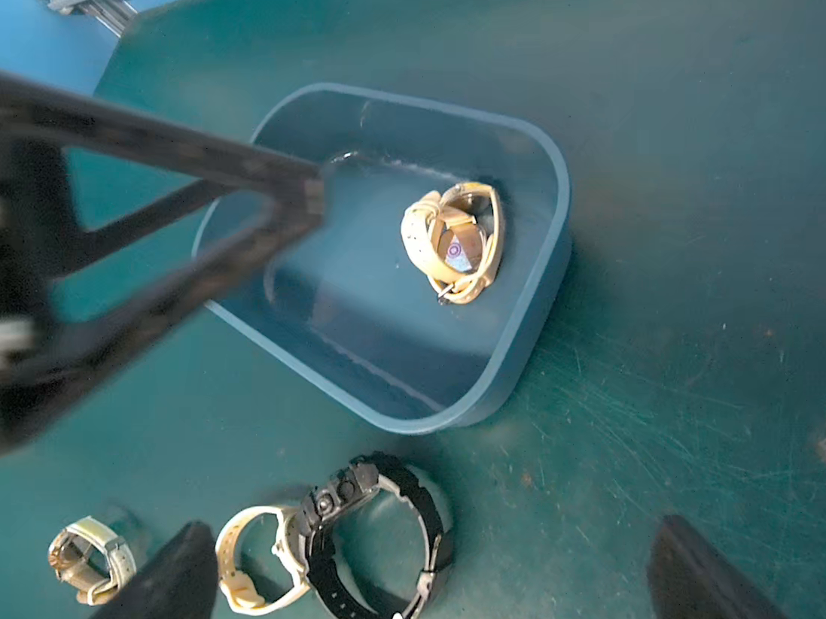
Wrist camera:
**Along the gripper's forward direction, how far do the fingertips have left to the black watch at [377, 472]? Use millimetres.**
About 134 mm, forward only.

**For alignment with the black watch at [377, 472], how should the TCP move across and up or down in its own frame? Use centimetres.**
The gripper should go 2.7 cm left and 11.7 cm down.

